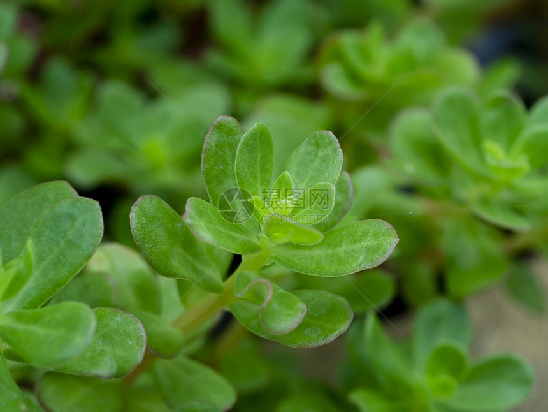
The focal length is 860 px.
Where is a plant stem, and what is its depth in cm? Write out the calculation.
Position in the image: (206, 308)
Edge pixels: (125, 382), (268, 250)
Apparent span = sqrt((268 - 125)**2 + (382 - 250)**2) = 195 px
Actual span ~ 3.8 cm
Distance from the camera = focal length * actual span / apparent span = 860 * 3.8 / 195 = 16.8 cm
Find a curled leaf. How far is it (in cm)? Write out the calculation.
Position in the image: (271, 303)
Edge pixels: (237, 275), (297, 325)
Apparent span = sqrt((297 - 237)**2 + (325 - 275)**2) = 78 px
Actual span ~ 1.3 cm
Distance from the camera = focal length * actual span / apparent span = 860 * 1.3 / 78 = 14.3 cm
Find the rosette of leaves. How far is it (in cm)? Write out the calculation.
Position in the image: (264, 235)
Edge pixels: (141, 197), (378, 264)
Apparent span = sqrt((378 - 141)**2 + (264 - 197)**2) = 246 px
Actual span ~ 4.4 cm
Distance from the camera = focal length * actual span / apparent span = 860 * 4.4 / 246 = 15.4 cm
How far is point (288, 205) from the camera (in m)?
0.154
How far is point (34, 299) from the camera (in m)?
0.151
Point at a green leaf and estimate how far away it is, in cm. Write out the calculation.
Position in the image: (340, 250)
Edge pixels: (275, 261), (397, 238)
Apparent span = sqrt((397 - 275)**2 + (261 - 238)**2) = 124 px
Actual span ~ 2.2 cm
Distance from the camera = focal length * actual span / apparent span = 860 * 2.2 / 124 = 15.3 cm
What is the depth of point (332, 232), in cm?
15.6
